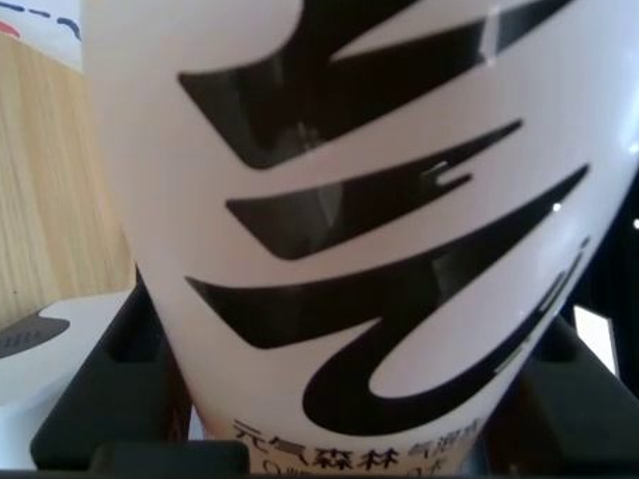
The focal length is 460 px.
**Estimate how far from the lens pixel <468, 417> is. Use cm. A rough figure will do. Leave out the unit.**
7

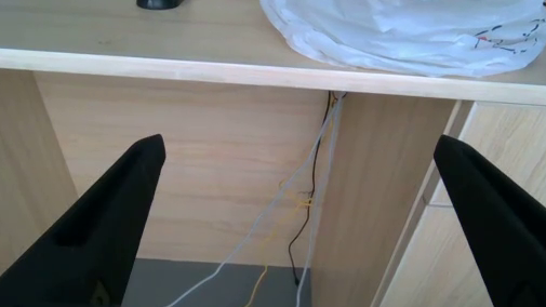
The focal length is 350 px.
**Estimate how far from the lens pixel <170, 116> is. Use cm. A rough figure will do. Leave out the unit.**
84

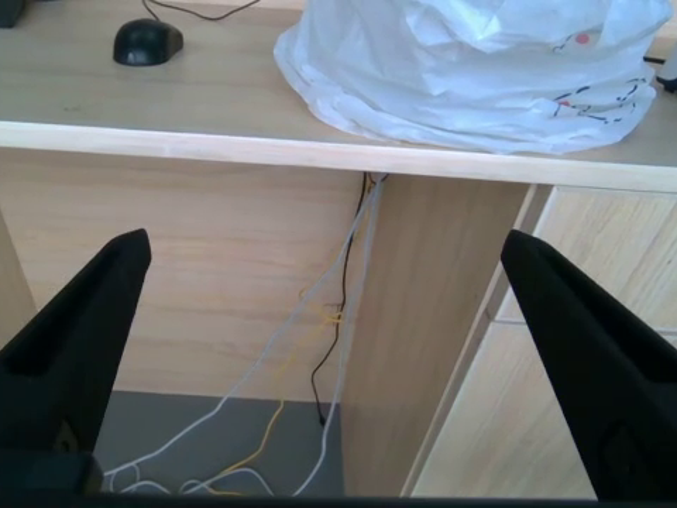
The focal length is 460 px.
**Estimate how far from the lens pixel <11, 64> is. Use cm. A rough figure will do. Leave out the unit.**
37

